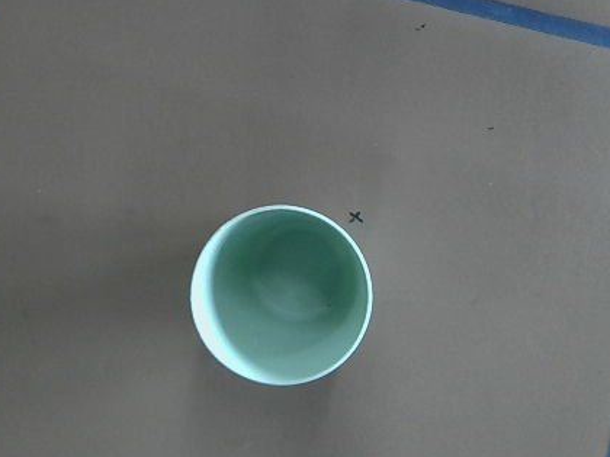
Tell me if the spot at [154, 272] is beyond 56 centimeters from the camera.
Nope.
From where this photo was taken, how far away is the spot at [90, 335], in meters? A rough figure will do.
0.38 meters, roughly.
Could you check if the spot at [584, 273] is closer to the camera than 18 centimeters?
Nope.
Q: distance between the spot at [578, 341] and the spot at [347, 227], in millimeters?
About 135 millimeters.
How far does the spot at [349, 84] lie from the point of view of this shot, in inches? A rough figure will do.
Depth: 14 inches.
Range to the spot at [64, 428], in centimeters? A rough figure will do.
Close to 38 centimeters.
